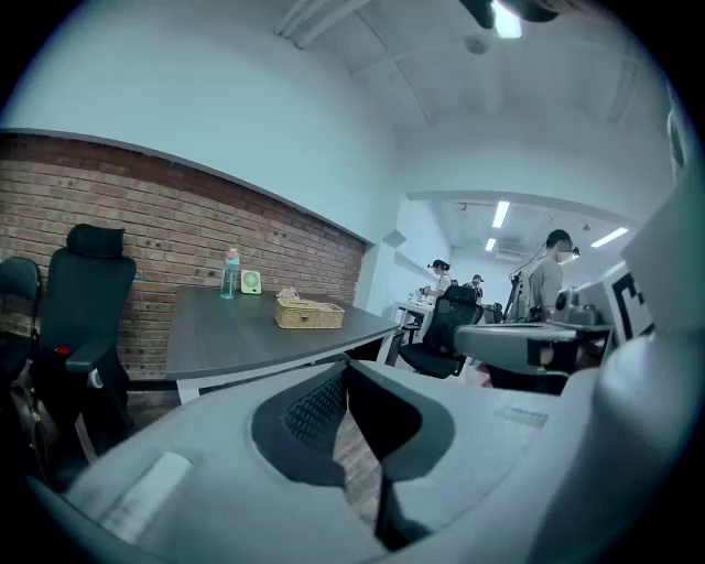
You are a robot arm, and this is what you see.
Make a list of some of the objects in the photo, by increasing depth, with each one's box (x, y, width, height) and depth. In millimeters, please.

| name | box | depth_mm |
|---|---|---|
| wicker basket | [275, 299, 70, 29] | 651 |
| clear water bottle | [220, 248, 19, 51] | 780 |
| black office chair | [399, 286, 85, 93] | 1442 |
| black office chair | [402, 311, 22, 34] | 1687 |

